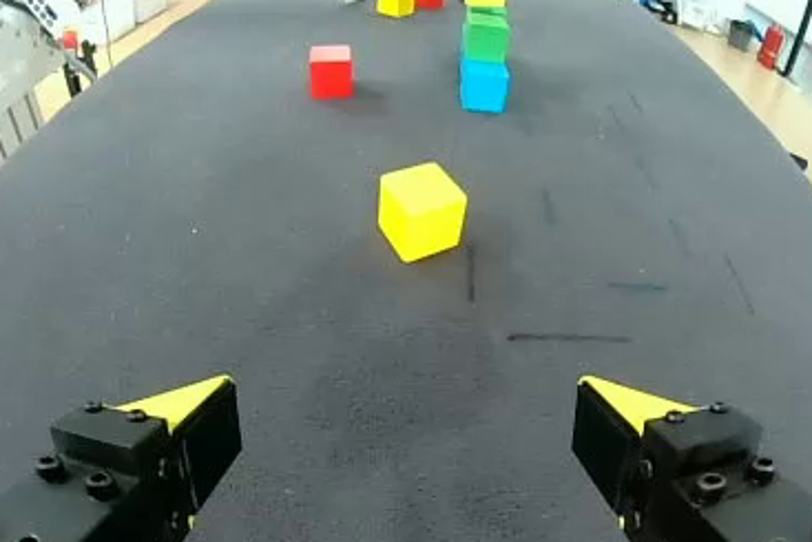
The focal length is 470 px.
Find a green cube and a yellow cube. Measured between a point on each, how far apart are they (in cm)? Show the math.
Green cube: pixel (485, 27), depth ~ 31.4 cm
Yellow cube: pixel (421, 202), depth ~ 20.4 cm
Gap across the image ~ 13.8 cm
Depth gap = 31.4 - 20.4 = 11.0 cm
Straight-line distance = sqrt(gap across the image**2 + depth gap**2) = sqrt(13.8**2 + 11.0**2) = 17.6 cm
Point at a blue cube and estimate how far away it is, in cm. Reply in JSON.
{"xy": [485, 80], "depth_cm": 32.1}
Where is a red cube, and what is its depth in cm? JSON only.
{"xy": [332, 65], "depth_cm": 31.9}
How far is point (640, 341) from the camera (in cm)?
18.8
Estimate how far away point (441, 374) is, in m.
0.172
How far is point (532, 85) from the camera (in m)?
0.375
